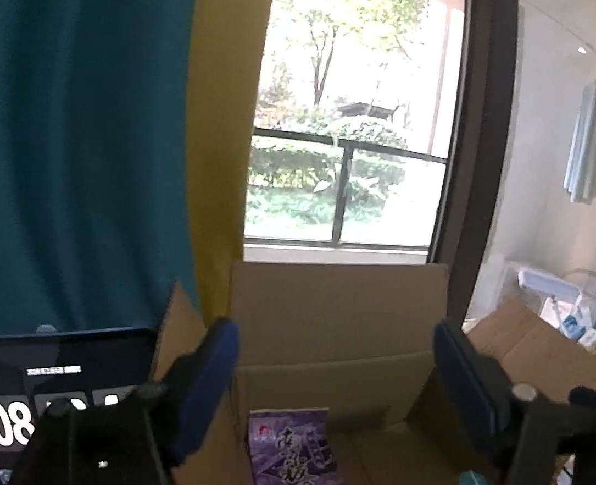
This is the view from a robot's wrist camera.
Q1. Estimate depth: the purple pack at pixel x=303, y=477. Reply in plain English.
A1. Approximately 312 millimetres.

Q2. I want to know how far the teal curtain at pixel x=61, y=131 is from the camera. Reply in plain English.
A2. Roughly 225 millimetres.

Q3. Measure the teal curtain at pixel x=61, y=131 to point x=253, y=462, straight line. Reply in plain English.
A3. Roughly 392 millimetres in a straight line.

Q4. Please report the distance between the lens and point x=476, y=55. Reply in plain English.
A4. Roughly 403 millimetres from the viewpoint.

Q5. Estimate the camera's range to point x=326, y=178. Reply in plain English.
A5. Roughly 1888 millimetres from the viewpoint.

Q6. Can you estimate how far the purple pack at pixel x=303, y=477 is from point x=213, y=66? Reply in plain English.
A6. Roughly 409 millimetres in a straight line.

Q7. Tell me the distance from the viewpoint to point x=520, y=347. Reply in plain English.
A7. Looks like 315 millimetres.

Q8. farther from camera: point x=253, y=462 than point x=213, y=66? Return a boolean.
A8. true

